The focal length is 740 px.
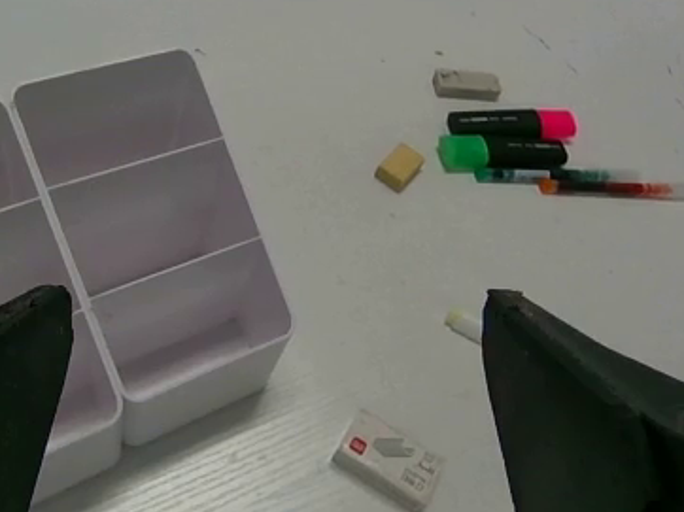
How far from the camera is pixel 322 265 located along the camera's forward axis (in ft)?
1.60

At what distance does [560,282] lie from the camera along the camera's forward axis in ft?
1.74

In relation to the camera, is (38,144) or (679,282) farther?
(679,282)

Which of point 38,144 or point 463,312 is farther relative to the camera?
point 463,312

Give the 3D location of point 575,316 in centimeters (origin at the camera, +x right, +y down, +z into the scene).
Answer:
(15.9, 4.1, 51.7)

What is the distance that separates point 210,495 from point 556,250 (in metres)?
0.30

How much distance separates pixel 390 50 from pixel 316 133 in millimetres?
124

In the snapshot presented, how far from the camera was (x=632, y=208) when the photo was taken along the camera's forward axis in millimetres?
588

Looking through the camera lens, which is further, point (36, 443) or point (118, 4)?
point (118, 4)

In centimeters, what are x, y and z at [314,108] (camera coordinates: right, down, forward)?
(-2.1, -11.3, 56.3)

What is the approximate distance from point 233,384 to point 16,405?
0.28 m

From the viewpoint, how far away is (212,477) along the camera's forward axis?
1.309 ft

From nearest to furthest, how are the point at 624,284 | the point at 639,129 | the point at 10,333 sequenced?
the point at 10,333 → the point at 624,284 → the point at 639,129

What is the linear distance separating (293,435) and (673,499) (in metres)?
0.36

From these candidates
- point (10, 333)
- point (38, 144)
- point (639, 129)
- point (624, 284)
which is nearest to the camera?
point (10, 333)

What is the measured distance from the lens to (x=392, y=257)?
1.659 feet

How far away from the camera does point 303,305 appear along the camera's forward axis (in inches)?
18.47

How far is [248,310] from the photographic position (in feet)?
1.40

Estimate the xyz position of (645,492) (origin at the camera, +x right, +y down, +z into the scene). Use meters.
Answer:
(0.032, 0.025, 0.082)

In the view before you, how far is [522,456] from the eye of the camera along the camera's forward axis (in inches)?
4.95

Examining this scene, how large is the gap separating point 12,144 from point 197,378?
14.1cm

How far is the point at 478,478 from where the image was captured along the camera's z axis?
0.44 metres

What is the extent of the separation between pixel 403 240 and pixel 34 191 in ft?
0.85
